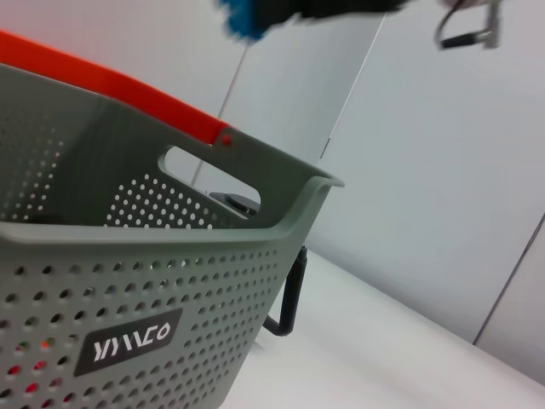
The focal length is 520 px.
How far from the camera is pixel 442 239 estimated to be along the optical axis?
2.988 ft

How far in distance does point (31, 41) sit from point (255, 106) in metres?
0.347

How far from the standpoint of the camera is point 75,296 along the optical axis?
0.194 metres

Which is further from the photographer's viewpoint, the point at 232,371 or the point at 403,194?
the point at 403,194

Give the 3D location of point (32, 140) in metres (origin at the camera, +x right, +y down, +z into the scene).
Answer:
(-0.190, -0.055, 0.425)

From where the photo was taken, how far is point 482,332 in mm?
895

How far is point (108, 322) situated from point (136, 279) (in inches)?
0.82

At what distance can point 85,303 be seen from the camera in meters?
0.200

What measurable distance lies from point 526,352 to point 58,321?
866 millimetres

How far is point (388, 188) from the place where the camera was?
0.942 metres

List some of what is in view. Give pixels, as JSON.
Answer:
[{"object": "blue block", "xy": [243, 18]}]

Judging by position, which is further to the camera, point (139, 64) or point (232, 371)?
point (139, 64)

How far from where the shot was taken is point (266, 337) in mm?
545

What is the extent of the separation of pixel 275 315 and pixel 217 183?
207mm

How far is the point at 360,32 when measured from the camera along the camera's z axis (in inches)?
34.33

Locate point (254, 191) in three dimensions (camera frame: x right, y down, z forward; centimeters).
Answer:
(-2.0, -2.7, 80.8)

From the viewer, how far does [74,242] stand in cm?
17.1

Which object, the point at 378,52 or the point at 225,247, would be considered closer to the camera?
the point at 225,247
